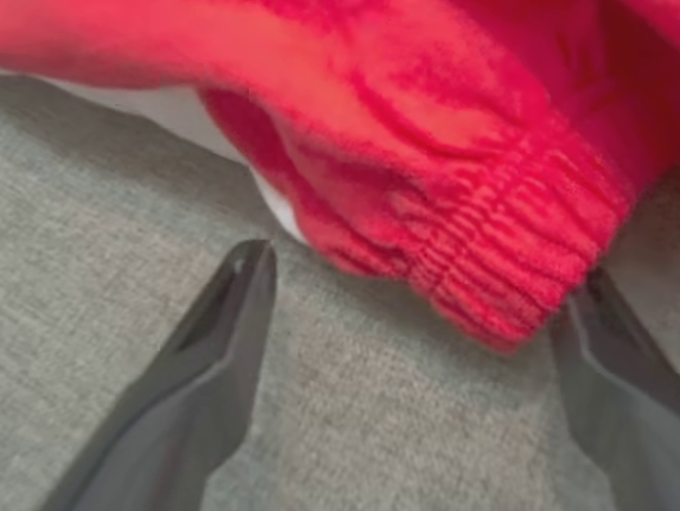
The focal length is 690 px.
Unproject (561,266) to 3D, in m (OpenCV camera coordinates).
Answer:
(0.030, 0.002, 0.092)

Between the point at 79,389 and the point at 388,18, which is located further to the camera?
the point at 79,389

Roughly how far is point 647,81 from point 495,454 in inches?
2.39

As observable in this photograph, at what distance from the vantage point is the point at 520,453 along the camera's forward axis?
0.10 m

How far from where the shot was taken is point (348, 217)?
0.10 meters

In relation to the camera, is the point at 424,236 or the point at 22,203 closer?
the point at 424,236

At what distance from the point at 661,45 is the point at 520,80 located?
0.02 metres

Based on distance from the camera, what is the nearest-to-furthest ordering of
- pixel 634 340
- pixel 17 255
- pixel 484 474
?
pixel 634 340 → pixel 484 474 → pixel 17 255

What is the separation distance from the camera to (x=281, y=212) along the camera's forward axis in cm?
12.1

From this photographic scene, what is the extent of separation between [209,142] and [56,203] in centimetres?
3.4

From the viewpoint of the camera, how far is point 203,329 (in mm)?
90

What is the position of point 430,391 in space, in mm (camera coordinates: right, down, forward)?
(15, 22, 112)

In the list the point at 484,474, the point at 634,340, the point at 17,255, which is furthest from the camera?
the point at 17,255

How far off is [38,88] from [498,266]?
4.84 inches

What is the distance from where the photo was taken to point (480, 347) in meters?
0.11

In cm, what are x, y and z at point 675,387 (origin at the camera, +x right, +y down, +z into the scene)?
(3.8, 1.5, 7.7)

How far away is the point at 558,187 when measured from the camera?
0.304 ft

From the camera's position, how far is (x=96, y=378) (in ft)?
0.41

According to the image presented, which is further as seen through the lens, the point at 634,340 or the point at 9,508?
the point at 9,508

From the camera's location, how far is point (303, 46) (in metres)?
0.10

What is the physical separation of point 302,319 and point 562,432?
0.153ft

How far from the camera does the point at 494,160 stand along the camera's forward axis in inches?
3.70

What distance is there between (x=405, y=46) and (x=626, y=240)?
53 mm
